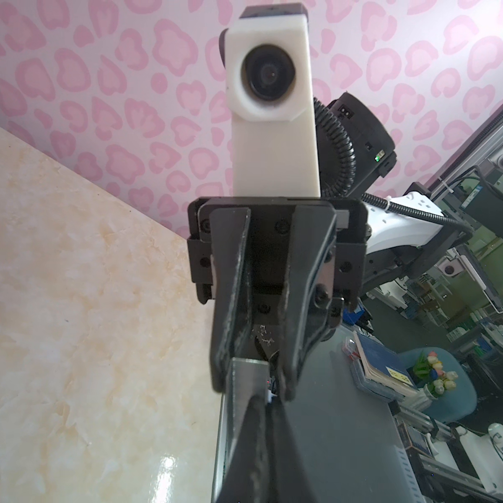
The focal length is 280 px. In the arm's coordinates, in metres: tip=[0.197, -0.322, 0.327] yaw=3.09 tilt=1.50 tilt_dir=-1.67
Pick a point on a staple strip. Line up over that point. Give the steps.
Staple strip: pixel (250, 374)
Going straight down, the gripper lands at: (261, 414)
Error right in the picture ≈ -0.010 m
Error up in the picture ≈ 0.003 m
Picture right, in the arm's axes = (cos(yaw), sin(yaw)) = (cos(3.09), sin(3.09)) = (-0.999, 0.052)
Picture up, in the arm's axes = (-sin(yaw), cos(yaw)) = (-0.052, -0.999)
Move = error right × picture right + error up × picture up = -0.010 × (-0.999, 0.052) + 0.003 × (-0.052, -0.999) = (0.010, -0.004) m
New position = tip + move = (0.197, -0.322) + (0.010, -0.004) = (0.207, -0.326) m
Distance to move = √(0.010² + (-0.004)²) = 0.011 m
Lined up before moving (within 0.02 m)? 0.011 < 0.02, so yes
